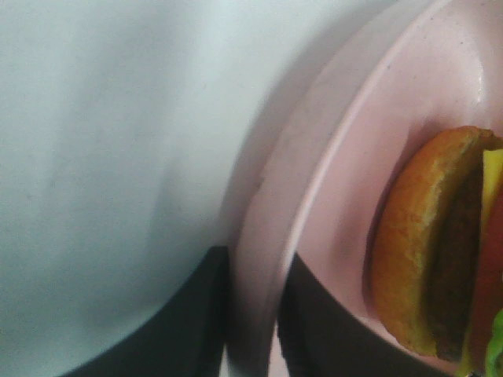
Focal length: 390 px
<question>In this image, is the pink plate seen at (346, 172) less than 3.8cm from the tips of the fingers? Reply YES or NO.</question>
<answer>NO</answer>
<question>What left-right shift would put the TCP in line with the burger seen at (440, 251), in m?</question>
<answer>right: 0.068</answer>
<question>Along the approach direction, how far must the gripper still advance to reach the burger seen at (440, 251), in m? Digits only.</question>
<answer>0.021</answer>
